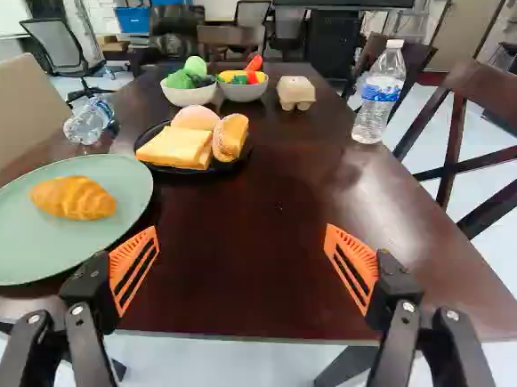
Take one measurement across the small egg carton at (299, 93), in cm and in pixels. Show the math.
Actual size ≈ 9.8 cm
Endpoints: (278, 93), (314, 93)
Size in pixels = 314 - 278 = 36 px
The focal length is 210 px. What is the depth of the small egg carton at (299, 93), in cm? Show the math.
Distance from the camera = focal length × actual size / size in pixels = 210 × 9.8 / 36 = 57.2 cm
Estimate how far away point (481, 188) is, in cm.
142.2
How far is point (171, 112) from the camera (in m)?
0.613
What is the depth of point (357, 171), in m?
0.398
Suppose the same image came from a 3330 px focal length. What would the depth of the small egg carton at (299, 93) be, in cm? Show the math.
Distance from the camera = focal length × actual size / size in pixels = 3330 × 9.8 / 36 = 906.5 cm
